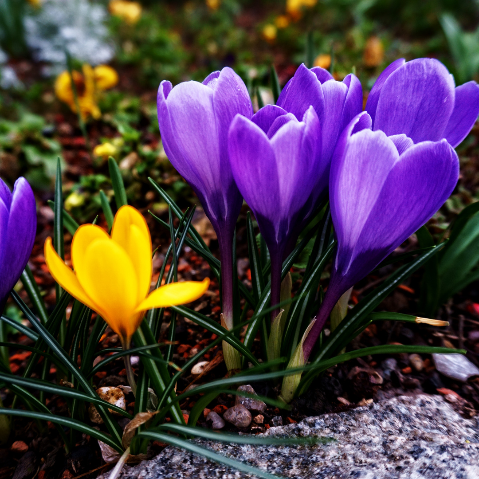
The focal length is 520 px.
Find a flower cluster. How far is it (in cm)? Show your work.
Location: (321, 162)
Edge pixels: (178, 170), (453, 150)
Apparent size = √((453 - 178)² + (170 - 150)²) = 276 px
True size ≈ 8.0 cm
Distance = focal length × true size / apparent size = 520 × 8.0 / 276 = 15.1 cm
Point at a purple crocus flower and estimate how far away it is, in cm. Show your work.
Location: (207, 154)
Edge pixels: (196, 83), (231, 326)
Apparent size = √((231 - 196)² + (326 - 83)²) = 246 px
True size ≈ 7.2 cm
Distance = focal length × true size / apparent size = 520 × 7.2 / 246 = 15.2 cm
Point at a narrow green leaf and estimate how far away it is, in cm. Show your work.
Location: (242, 437)
Edge pixels: (150, 429), (334, 441)
Apparent size = √((334 - 150)² + (441 - 429)²) = 184 px
True size ≈ 4.6 cm
Distance = focal length × true size / apparent size = 520 × 4.6 / 184 = 13.0 cm
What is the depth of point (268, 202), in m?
0.149
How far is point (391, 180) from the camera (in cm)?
14.0
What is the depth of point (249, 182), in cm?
14.6
